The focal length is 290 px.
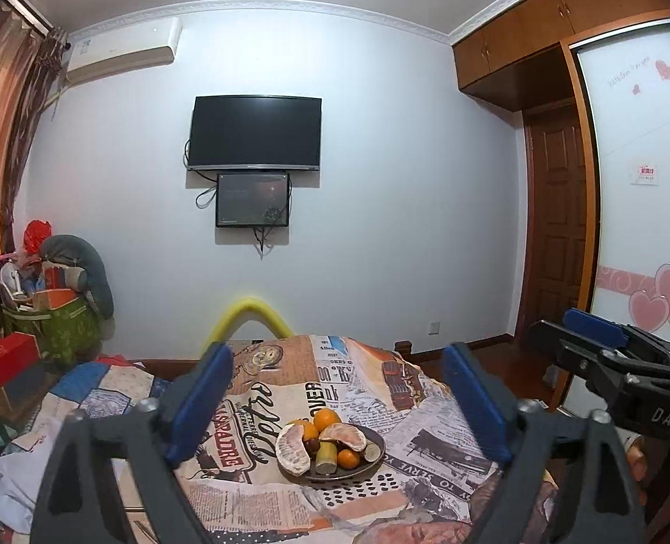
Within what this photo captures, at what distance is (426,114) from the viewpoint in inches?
67.10

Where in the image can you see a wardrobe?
[645, 175]

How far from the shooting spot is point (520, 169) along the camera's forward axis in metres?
1.97

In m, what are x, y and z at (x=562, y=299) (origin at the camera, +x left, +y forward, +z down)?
(-1.681, 1.656, 0.211)

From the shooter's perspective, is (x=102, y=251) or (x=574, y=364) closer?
(x=574, y=364)

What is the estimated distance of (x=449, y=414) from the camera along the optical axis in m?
0.56

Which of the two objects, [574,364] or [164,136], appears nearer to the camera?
[574,364]

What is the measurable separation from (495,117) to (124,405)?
2.89 m

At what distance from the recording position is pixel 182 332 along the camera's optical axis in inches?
59.69

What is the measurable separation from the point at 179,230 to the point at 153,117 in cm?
71.7

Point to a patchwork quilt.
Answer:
[98, 396]

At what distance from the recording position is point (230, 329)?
1.58 meters

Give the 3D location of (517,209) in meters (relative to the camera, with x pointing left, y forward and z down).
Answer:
(-1.537, 2.054, -0.519)

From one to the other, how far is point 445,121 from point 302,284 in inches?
59.02

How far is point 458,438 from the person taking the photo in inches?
18.82

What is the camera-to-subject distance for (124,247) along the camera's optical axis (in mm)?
1350

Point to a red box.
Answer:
[6,363]

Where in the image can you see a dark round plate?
(339,477)

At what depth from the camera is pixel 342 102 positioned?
1551 mm

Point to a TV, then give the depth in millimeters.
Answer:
(256, 133), 1389 millimeters

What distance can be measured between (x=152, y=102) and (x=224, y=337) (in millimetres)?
1483

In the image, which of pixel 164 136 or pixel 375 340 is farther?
pixel 375 340

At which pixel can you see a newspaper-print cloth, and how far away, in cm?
[291, 505], 32.4 cm
